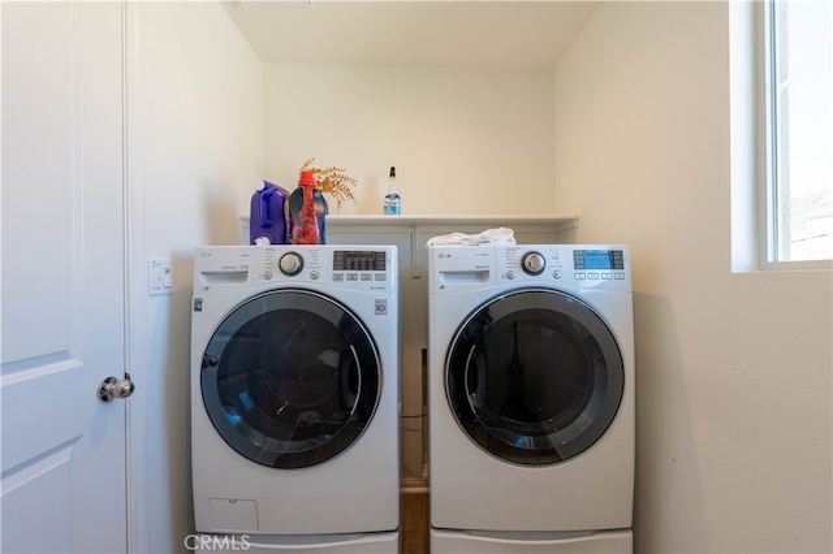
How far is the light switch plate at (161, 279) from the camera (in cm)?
97.9
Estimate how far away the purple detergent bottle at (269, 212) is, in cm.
119.8
